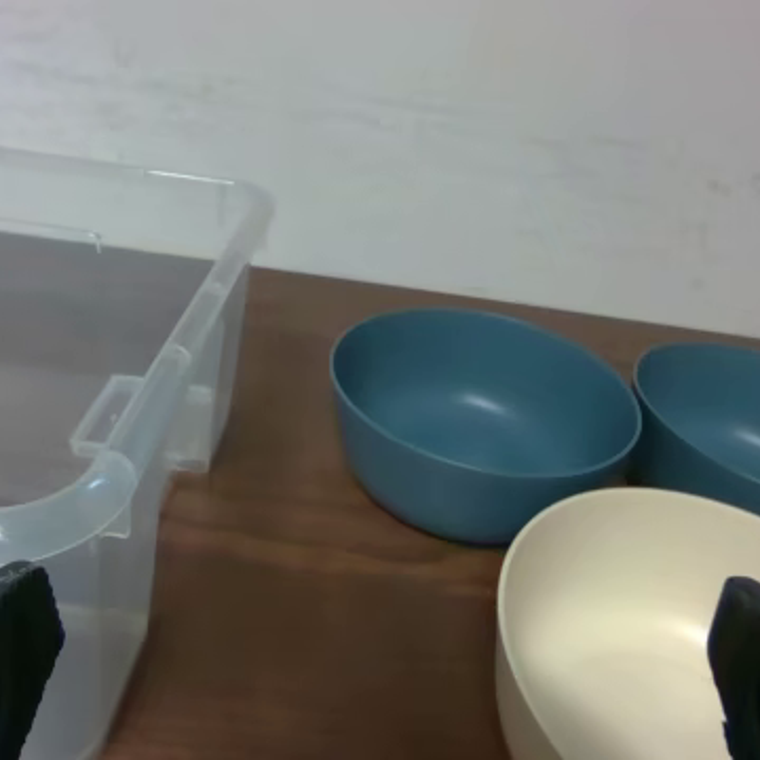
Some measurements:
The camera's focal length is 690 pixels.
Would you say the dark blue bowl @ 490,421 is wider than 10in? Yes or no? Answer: No.
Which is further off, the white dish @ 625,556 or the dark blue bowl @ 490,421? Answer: I think the dark blue bowl.
